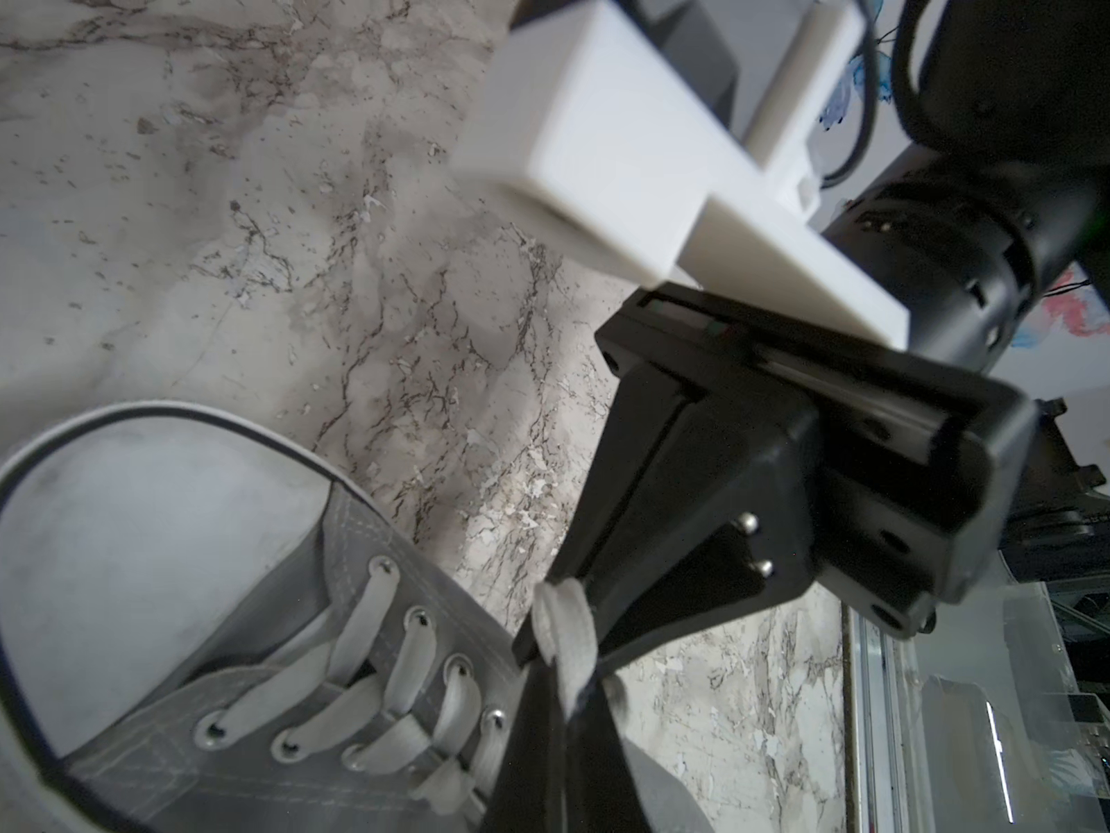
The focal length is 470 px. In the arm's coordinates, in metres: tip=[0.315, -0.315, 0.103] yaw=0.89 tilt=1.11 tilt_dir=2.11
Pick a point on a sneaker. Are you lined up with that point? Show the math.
Sneaker: pixel (216, 657)
Going straight down, the gripper lands at: (476, 695)
Offset right in the picture ~ -0.059 m
Offset up in the picture ~ 0.006 m
Picture right, in the arm's axes = (cos(yaw), sin(yaw)) = (cos(0.89), sin(0.89)) = (0.629, 0.777)
Picture up, in the arm's axes = (-sin(yaw), cos(yaw)) = (-0.777, 0.629)
Move = offset right * picture right + offset up * picture up = -0.059 * (0.629, 0.777) + 0.006 * (-0.777, 0.629) = (-0.042, -0.042) m
Target = tip + move = (0.315, -0.315) + (-0.042, -0.042) = (0.273, -0.357) m
Distance to move = sqrt((-0.042)**2 + (-0.042)**2) = 0.059 m
Lined up (within 0.02 m)? 0.059 >= 0.02, so no
